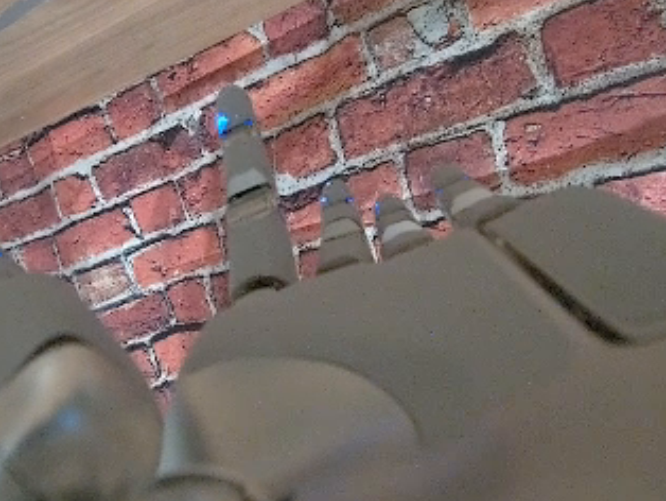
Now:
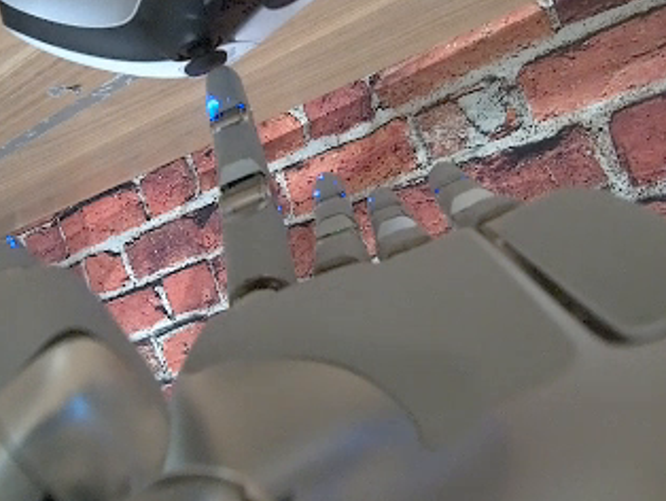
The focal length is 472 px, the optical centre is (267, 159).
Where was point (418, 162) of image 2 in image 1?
[369, 75]
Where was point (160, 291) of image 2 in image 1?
[128, 212]
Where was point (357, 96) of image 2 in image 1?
[314, 14]
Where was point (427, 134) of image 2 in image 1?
[377, 48]
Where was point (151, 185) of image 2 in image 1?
[117, 109]
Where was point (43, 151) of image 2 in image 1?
[0, 57]
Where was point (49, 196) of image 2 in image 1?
[14, 115]
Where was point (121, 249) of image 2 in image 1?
[89, 172]
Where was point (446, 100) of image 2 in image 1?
[396, 15]
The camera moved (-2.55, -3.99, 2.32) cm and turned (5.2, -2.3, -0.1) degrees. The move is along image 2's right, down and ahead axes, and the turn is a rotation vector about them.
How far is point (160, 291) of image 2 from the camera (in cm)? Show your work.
Same point in image 1: (128, 212)
Lens distortion: small, but non-square pixels can throw off triangulation
Depth ≈ 70.6 cm
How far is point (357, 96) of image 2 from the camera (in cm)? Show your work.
Same point in image 1: (314, 14)
Lens distortion: small, but non-square pixels can throw off triangulation
Depth ≈ 55.4 cm
